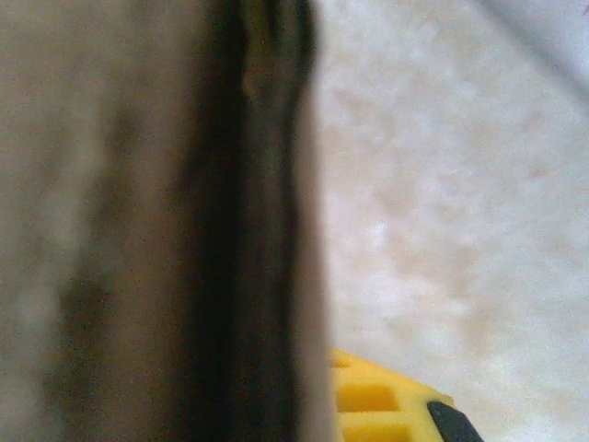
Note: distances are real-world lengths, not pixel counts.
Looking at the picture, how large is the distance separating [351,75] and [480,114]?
112 millimetres

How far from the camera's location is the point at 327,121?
265 millimetres

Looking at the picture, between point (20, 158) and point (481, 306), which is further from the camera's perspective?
point (481, 306)

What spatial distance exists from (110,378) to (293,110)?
0.206 m

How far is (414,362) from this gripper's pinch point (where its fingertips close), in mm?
190

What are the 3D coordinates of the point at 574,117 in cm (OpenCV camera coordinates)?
(24.1, -9.2, 30.8)

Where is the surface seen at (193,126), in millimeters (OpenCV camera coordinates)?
(-68, -66, 243)

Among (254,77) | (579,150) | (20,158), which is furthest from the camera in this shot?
(579,150)

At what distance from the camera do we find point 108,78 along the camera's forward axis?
236mm

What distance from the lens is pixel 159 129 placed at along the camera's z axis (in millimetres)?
239

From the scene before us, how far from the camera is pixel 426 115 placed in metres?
0.281

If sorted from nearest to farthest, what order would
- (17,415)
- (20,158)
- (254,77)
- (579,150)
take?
(17,415) < (20,158) < (254,77) < (579,150)

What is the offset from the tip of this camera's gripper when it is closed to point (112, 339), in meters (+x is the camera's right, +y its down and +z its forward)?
(-0.104, 0.029, 0.110)

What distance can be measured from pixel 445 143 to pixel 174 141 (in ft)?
0.662

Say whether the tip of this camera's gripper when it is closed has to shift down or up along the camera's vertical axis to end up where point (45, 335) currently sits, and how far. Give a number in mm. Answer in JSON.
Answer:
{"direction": "down", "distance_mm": 27}

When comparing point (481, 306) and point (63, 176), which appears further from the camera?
point (481, 306)

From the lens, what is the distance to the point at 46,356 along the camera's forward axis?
0.199 metres

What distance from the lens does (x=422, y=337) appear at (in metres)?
0.256

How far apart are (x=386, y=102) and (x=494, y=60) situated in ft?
0.361

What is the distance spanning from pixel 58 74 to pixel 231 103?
11.0cm

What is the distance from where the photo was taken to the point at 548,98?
30.5cm

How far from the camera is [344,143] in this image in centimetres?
26.5

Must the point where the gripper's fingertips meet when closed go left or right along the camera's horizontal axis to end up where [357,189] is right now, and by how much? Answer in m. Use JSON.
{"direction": "right", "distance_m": 0.045}

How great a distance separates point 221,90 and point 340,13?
0.114 m

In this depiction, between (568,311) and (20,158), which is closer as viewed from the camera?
(20,158)

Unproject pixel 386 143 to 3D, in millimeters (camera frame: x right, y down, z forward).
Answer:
(69, -61, 271)

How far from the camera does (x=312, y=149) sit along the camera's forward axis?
260 mm
